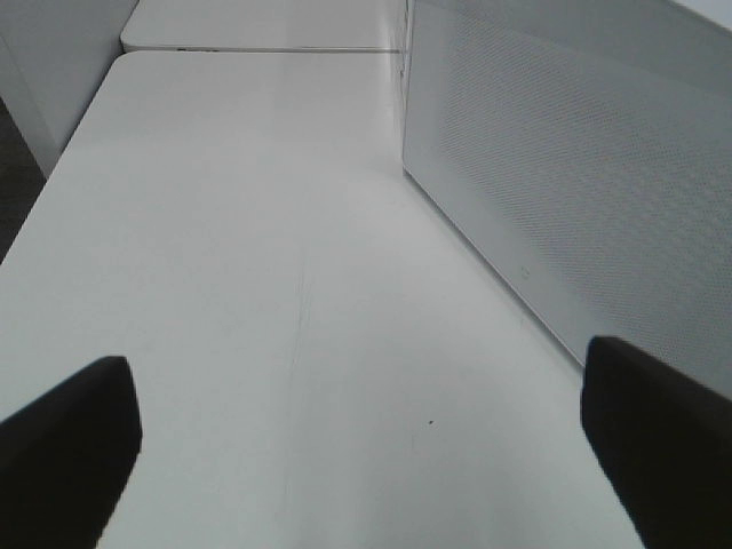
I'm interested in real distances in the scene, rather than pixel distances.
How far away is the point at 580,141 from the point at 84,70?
537 millimetres

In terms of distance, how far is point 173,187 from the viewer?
53.7 cm

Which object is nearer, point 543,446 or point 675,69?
point 675,69

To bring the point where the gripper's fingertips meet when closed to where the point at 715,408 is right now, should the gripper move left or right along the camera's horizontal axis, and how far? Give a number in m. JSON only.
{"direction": "right", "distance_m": 0.054}

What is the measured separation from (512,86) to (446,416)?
222 mm

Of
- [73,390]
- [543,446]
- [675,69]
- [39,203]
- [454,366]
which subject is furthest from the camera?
[39,203]

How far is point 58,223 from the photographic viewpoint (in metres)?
0.506

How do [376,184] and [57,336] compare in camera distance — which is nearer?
[57,336]

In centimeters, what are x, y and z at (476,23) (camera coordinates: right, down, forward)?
(7.4, -14.8, 37.2)

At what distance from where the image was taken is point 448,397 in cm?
39.4

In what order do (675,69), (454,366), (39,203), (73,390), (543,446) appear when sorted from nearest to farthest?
(73,390) → (675,69) → (543,446) → (454,366) → (39,203)

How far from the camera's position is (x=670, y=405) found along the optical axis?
0.301ft

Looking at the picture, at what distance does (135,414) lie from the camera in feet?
0.394

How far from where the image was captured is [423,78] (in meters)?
0.453

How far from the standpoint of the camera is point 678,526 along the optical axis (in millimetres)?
91

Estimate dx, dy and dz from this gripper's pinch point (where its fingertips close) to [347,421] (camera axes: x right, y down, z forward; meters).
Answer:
(-0.011, 0.084, 0.262)

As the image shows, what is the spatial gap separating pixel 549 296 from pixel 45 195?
456mm

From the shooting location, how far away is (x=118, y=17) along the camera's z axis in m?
0.702

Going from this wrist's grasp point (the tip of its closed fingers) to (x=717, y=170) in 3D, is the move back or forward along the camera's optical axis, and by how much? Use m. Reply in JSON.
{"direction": "forward", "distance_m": 0.137}

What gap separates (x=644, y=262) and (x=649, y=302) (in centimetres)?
2.5

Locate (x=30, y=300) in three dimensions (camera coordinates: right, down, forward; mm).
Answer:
(-264, 40, 451)

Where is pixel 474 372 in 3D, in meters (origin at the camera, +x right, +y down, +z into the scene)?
(0.079, 0.088, 0.407)

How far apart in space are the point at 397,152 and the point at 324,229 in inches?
4.98

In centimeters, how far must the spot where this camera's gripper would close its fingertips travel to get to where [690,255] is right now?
23.6

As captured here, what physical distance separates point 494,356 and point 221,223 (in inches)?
10.29

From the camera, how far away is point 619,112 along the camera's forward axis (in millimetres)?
295

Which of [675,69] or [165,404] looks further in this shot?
[165,404]
